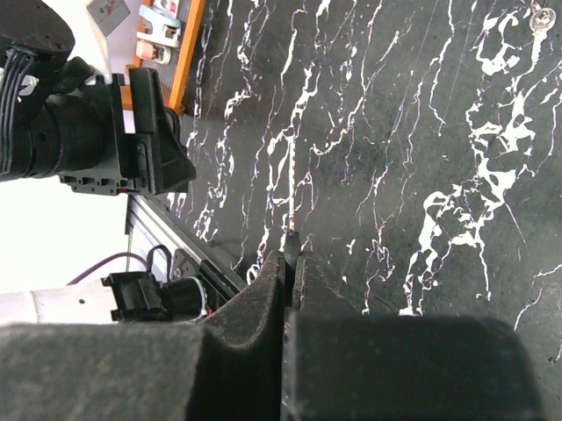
**Question:** depth check: the spot at pixel (557,396) beyond the spot at pixel (152,19)?
1) Yes
2) No
**Answer:** 2

**Question:** How far would I have to move to get from the spot at pixel (538,251) to the spot at pixel (25,69) in a straight line?
1) 3.193 metres
2) 1.481 metres
3) 0.687 metres
4) 0.319 metres
**Answer:** 4

**Question:** Give me the range from the camera to the spot at pixel (174,238).
1) 0.671 metres
2) 1.130 metres
**Answer:** 1

**Question:** Is it the spot at pixel (538,251) or the spot at pixel (148,301) that's farther from the camera?
1) the spot at pixel (148,301)
2) the spot at pixel (538,251)
**Answer:** 1

**Question:** Need depth of the spot at pixel (25,69) from the camera.
1) 0.850 metres
2) 0.201 metres
3) 0.098 metres
4) 0.413 metres
**Answer:** 2

**Question:** From where this photo was taken, how far away is the spot at pixel (453,219)?
1) 0.154 metres
2) 0.287 metres
3) 0.083 metres
4) 0.045 metres
**Answer:** 2

**Question:** For the log: distance between the spot at pixel (557,396) and the spot at pixel (148,301)?
1) 0.729 metres
2) 1.198 metres
3) 0.444 metres
4) 1.969 metres
**Answer:** 3

